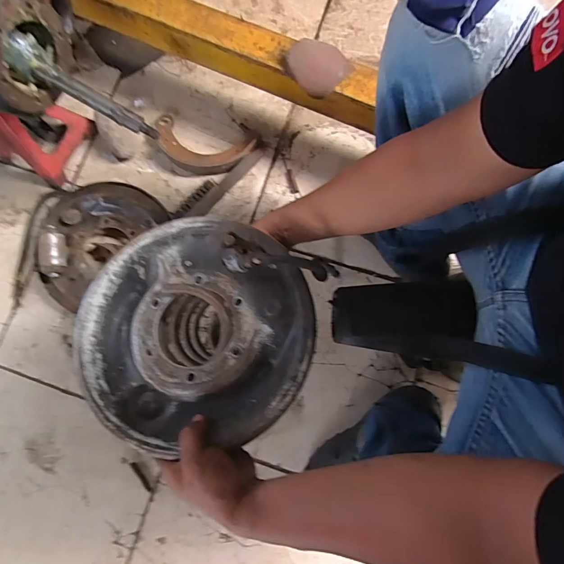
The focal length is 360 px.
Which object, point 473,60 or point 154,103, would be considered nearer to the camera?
point 473,60

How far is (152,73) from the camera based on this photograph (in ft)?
2.737

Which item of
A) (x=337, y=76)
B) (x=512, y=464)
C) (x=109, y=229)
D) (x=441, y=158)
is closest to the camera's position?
(x=512, y=464)

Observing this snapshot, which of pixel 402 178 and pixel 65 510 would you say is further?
pixel 65 510

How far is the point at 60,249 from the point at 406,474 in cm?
68.1

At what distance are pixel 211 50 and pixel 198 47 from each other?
28mm

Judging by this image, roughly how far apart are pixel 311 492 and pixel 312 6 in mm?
983

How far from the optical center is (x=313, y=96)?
0.638 metres

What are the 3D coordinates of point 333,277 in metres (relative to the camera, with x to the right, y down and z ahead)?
(0.102, -0.009, 0.716)

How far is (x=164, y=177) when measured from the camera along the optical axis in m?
0.787

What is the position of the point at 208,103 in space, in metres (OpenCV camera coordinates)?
(-0.167, -0.406, 0.814)

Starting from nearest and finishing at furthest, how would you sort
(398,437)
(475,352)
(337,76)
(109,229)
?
(475,352)
(398,437)
(337,76)
(109,229)

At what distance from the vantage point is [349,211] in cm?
41.9

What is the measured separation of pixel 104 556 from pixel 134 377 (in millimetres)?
474

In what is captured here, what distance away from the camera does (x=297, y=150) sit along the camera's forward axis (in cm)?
78.2

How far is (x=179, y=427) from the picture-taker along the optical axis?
38.6 cm

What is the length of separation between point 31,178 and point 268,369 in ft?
2.389

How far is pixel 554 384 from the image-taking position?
34.9cm

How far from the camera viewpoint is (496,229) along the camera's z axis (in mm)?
385

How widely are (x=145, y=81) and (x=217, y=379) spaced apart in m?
0.760

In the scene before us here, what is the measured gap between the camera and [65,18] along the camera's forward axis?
0.533m

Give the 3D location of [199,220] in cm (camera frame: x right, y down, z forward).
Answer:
(-10.4, -7.7, 45.1)

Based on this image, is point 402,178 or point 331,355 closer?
point 402,178
